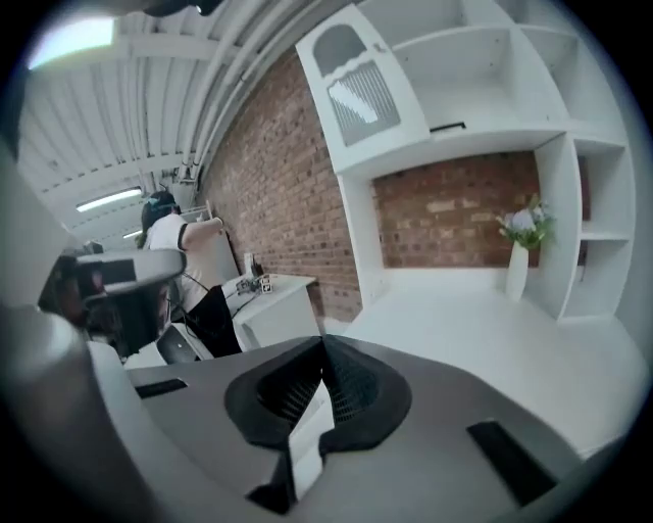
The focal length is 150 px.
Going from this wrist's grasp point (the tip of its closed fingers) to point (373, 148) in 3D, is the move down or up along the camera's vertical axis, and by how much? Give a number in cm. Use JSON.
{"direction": "up", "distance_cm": 34.6}

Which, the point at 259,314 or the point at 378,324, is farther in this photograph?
the point at 259,314

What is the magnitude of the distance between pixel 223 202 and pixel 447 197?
2396 mm

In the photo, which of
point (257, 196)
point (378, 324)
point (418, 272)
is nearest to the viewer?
point (378, 324)

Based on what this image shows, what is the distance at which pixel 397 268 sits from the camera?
687 mm

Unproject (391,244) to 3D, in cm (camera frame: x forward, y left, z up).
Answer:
(73.2, -33.6, 5.6)

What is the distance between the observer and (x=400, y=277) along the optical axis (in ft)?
2.199

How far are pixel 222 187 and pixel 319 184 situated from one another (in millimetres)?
1695

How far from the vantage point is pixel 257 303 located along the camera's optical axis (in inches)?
35.11

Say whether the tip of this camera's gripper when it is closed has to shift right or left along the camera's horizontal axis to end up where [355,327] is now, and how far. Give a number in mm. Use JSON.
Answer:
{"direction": "right", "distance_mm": 116}

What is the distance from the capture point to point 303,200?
99.8 cm

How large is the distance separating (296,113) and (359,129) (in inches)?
30.17

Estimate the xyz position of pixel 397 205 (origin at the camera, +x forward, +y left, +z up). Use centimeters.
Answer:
(65.3, -33.8, 23.1)

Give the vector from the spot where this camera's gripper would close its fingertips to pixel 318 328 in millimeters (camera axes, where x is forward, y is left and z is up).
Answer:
(1146, 41, -574)

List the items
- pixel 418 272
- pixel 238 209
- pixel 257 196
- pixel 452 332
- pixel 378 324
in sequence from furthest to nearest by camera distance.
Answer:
pixel 238 209
pixel 257 196
pixel 418 272
pixel 378 324
pixel 452 332

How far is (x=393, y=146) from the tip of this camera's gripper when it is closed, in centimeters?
44.2

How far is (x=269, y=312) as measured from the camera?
853mm

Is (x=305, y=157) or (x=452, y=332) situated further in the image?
(x=305, y=157)

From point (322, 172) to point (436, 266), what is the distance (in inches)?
30.92

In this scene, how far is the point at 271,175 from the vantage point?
3.634ft

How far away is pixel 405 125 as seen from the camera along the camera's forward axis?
28.8cm

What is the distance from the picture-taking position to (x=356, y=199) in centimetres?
54.3

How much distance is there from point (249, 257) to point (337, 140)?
162.9 centimetres

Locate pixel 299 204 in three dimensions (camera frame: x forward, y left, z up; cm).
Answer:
(103.2, 17.3, 35.5)

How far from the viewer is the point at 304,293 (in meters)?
1.061

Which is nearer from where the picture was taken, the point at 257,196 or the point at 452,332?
the point at 452,332

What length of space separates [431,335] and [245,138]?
6.330 feet
